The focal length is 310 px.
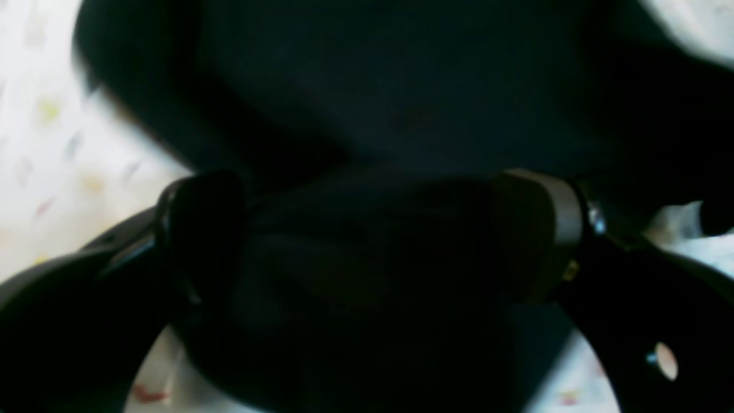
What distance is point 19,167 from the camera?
12.0 cm

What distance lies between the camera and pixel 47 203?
121 mm

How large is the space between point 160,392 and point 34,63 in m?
0.145

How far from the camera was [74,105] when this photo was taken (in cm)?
12.9

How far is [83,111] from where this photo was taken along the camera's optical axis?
13.0cm

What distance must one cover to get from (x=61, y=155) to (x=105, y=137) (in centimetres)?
1.7

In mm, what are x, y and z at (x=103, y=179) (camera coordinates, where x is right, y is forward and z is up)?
(-112, 129, 13)

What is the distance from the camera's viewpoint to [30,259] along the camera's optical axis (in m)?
0.117

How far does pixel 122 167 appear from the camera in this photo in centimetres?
13.2

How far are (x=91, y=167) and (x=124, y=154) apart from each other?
0.013 meters

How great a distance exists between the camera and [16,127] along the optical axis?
12.2 centimetres

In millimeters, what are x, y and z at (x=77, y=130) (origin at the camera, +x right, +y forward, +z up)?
(-123, 128, 33)

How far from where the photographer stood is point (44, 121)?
12.5cm

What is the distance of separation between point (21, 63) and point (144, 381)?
0.139m

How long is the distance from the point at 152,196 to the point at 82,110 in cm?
4.6

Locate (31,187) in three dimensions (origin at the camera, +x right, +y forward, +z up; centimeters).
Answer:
(-13.5, 12.1, 0.9)

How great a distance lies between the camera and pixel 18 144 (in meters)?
0.121
